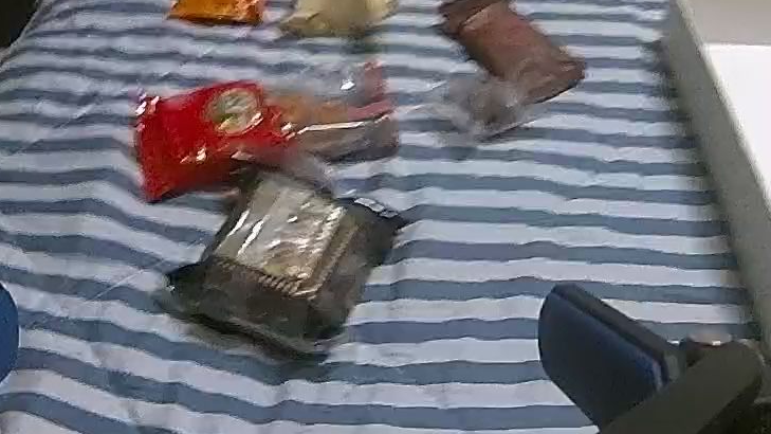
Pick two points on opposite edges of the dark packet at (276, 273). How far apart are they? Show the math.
Physical size ≈ 7.3 cm
Edges: (249, 341), (313, 186)
Size in the image = √((313 − 249)² + (341 − 186)²) = 168 px
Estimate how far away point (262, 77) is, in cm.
44.5
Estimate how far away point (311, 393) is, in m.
0.299
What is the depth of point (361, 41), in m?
0.470
